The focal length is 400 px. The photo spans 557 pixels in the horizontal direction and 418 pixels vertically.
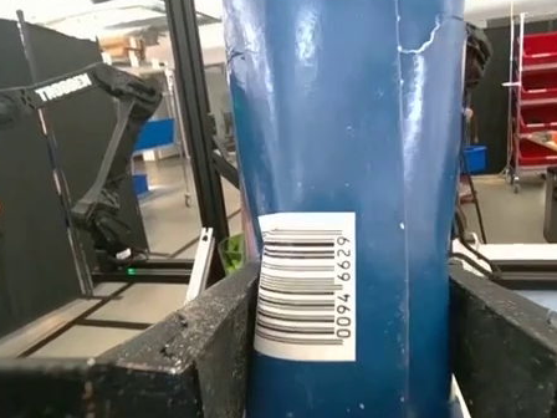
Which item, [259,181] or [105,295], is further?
[105,295]

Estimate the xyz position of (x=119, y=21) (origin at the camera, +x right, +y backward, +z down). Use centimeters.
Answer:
(-146.0, -379.5, -173.3)

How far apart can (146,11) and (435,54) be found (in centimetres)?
438.1

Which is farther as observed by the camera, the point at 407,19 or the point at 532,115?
the point at 532,115

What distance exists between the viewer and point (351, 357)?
81 millimetres

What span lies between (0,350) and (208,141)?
2.396 metres

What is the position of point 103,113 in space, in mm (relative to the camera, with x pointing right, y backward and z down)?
(-1304, -3092, -714)

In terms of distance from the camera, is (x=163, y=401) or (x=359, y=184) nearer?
(x=163, y=401)

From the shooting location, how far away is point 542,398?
6.0cm

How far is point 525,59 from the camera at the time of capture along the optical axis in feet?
11.005

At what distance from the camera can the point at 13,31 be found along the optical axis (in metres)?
2.220

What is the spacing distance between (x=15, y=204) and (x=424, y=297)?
2922 mm

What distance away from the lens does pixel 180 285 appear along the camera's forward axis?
30.30 inches

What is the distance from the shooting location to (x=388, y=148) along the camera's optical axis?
79 mm

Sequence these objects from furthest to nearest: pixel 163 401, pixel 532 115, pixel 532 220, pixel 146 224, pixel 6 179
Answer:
pixel 146 224
pixel 532 115
pixel 532 220
pixel 6 179
pixel 163 401

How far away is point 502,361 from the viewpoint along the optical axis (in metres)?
0.070

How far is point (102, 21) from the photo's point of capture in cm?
375.1

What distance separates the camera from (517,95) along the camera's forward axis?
335.9cm

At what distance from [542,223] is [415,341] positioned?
3.329 metres

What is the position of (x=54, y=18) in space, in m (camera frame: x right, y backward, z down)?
(-1.945, -3.597, -1.661)

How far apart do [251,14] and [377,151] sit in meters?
0.038

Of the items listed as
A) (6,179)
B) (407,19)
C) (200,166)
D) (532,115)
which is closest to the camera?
(407,19)

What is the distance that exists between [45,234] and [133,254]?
2.225 m
